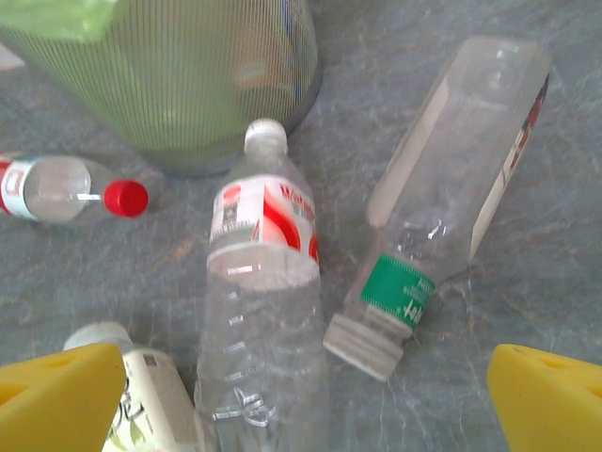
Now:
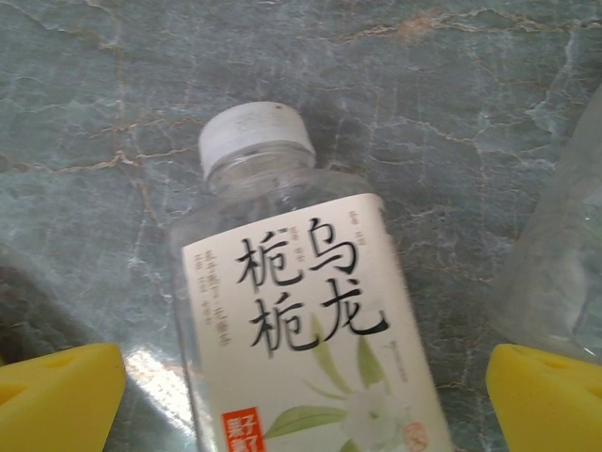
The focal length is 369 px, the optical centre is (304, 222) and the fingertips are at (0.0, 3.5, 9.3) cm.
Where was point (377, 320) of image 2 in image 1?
[139, 408]
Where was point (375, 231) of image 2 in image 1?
[137, 367]
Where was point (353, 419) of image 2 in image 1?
out of view
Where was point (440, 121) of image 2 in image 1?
[200, 293]
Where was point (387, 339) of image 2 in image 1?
[143, 415]
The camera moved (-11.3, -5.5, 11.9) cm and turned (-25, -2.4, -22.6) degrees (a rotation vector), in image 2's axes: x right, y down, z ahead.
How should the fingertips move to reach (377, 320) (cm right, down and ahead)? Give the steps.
Same point in image 1: (139, 408)
Lens distortion: small
With the camera's turn undone = (139, 408) rotated by (25, 2.4, 22.6) degrees = (145, 170)
Disparity in x = 145 - 377 = -232 px
Pixels from centre = 145 - 304 = -159 px
Depth = (focal length * move right - pixels from centre * move ahead) / disparity = (369 * (-11.3) - (-159) * 11.9) / (-232) = (-4169.7 - (-1892.1)) / (-232) = -2277.6 / (-232) = 9.8 cm
Right of the camera = (x - centre x) * depth / focal length = (377 - 304) * 9.8 / 369 = 1.9 cm
Down from the camera = (y - centre y) * depth / focal length = (320 - 222) * 9.8 / 369 = 2.6 cm
From the fingertips = (right, down, depth) - fingertips = (1.9, 2.6, 9.8) - (0.0, 3.5, 9.3) = (1.9, -0.9, 0.5) cm
Between the fingers? maybe
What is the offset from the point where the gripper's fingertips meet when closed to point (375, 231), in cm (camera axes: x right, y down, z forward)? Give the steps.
Same point in image 1: (137, 367)
Lens distortion: small
With the camera's turn undone = (137, 367) rotated by (25, 2.4, 22.6) degrees = (150, 135)
Disparity in x = 150 - 375 = -225 px
Pixels from centre = 150 - 304 = -154 px
Depth = (focal length * move right - pixels from centre * move ahead) / disparity = (369 * (-11.3) - (-154) * 11.9) / (-225) = (-4169.7 - (-1832.6)) / (-225) = -2337.1 / (-225) = 10.4 cm
Right of the camera = (x - centre x) * depth / focal length = (375 - 304) * 10.4 / 369 = 2.0 cm
Down from the camera = (y - centre y) * depth / focal length = (231 - 222) * 10.4 / 369 = 0.3 cm
From the fingertips = (right, down, depth) - fingertips = (2.0, 0.3, 10.4) - (0.0, 3.5, 9.3) = (2.0, -3.2, 1.1) cm
Between the fingers? no
